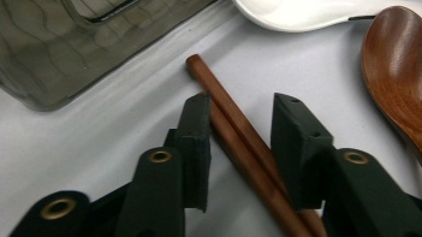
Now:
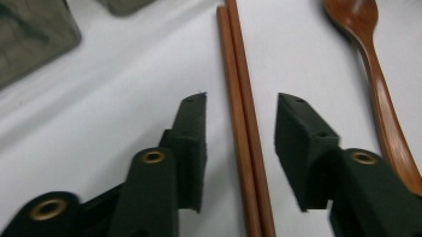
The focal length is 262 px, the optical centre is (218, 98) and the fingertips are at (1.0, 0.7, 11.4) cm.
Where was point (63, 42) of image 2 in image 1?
out of view
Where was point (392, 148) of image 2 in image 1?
out of view
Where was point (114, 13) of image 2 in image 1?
[33, 107]
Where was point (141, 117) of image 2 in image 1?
out of view
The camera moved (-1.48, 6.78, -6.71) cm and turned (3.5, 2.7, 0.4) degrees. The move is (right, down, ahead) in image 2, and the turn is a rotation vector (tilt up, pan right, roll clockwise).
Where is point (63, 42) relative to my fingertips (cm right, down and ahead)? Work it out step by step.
Same point in image 1: out of view, so can't triangulate
Estimated depth ~ 14.9 cm
Right of the camera ~ -9.0 cm
Down from the camera ~ -3.2 cm
From the fingertips = (right, down, depth) - fingertips = (-9.0, -3.2, 14.9) - (1.0, 0.7, 11.4) = (-10.0, -3.9, 3.5) cm
Between the fingers? no
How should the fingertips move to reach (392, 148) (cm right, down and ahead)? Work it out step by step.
Same point in image 1: out of view, so can't triangulate
Estimated depth ~ 14.4 cm
Right of the camera = (x - centre x) * depth / focal length = (392 - 218) * 14.4 / 262 = 9.6 cm
Down from the camera = (y - centre y) * depth / focal length = (148 - 98) * 14.4 / 262 = 2.7 cm
From the fingertips = (right, down, depth) - fingertips = (9.6, 2.7, 14.4) - (1.0, 0.7, 11.4) = (8.6, 2.0, 3.0) cm
Between the fingers? no
